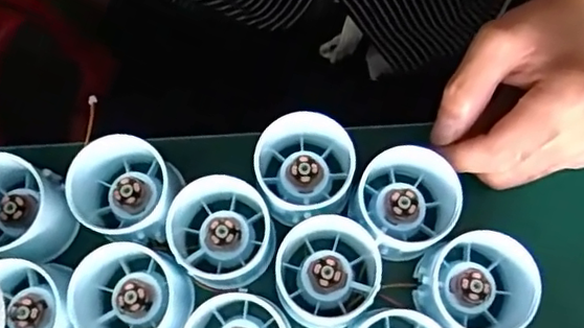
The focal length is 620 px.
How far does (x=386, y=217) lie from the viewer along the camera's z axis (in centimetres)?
33.8

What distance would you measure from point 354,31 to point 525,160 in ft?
0.896

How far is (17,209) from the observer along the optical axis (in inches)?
13.12

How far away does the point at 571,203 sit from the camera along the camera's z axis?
1.256 feet

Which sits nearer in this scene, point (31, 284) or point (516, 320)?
point (516, 320)

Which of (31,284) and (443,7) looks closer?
(31,284)

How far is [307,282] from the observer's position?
32.9cm

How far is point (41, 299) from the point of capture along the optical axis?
1.082 feet

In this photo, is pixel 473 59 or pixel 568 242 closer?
pixel 473 59

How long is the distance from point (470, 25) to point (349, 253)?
299 mm

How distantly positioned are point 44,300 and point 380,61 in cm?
36.9

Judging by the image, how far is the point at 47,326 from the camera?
325mm

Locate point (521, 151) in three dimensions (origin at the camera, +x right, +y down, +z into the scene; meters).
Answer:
(0.113, -0.006, 0.307)

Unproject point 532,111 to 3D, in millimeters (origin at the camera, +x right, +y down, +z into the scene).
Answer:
(116, -25, 300)

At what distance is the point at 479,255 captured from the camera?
1.155 ft

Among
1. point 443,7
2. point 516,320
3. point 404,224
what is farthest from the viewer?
point 443,7

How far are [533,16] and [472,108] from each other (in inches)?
2.27

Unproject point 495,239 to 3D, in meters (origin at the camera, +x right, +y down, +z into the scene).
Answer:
(0.101, 0.038, 0.311)

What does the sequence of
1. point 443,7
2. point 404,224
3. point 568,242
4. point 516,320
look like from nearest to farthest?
1. point 516,320
2. point 404,224
3. point 568,242
4. point 443,7

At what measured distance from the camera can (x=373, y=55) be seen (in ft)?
1.897

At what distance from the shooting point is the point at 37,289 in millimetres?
332

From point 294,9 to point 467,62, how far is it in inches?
9.42
